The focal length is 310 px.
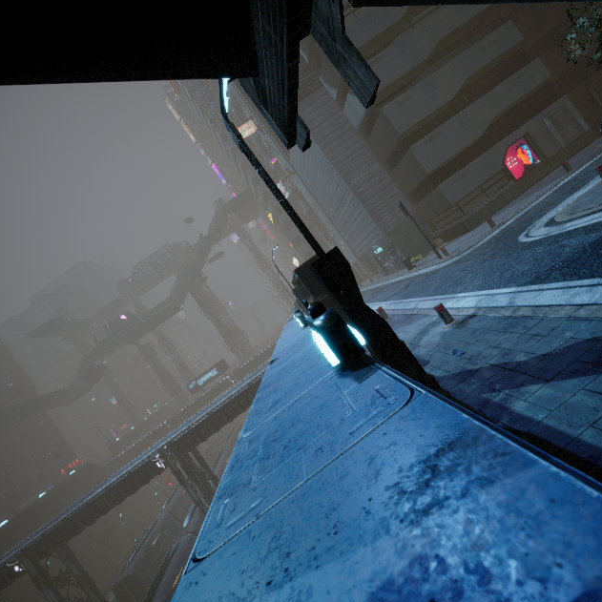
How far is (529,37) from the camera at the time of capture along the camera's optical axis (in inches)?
790

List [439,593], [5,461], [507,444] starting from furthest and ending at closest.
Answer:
[5,461], [507,444], [439,593]

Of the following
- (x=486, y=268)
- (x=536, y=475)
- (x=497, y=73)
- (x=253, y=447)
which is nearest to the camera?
(x=536, y=475)

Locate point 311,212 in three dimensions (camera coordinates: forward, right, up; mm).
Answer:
(46674, 1620, 13606)

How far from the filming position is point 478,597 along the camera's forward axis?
0.51m

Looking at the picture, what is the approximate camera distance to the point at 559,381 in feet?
12.1

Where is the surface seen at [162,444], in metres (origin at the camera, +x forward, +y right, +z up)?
(24.41, -11.00, -11.38)

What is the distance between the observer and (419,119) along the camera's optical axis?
19.1 m

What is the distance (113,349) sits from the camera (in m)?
60.7

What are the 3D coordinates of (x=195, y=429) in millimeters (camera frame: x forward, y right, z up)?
(24752, -8545, -10391)

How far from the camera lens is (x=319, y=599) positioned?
0.70 metres

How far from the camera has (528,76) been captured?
19.5m

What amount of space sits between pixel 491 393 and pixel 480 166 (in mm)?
19778

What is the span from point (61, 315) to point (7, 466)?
34604 mm

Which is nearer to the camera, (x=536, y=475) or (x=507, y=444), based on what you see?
(x=536, y=475)

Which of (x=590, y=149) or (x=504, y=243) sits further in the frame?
(x=590, y=149)

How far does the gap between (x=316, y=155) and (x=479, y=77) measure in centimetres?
1211

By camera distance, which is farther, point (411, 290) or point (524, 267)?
point (411, 290)

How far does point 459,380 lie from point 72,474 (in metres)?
62.9

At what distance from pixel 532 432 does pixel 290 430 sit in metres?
3.01

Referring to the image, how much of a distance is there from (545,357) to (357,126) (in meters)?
23.0

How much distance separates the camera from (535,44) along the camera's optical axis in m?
21.9

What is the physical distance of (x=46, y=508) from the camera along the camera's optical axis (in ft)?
135
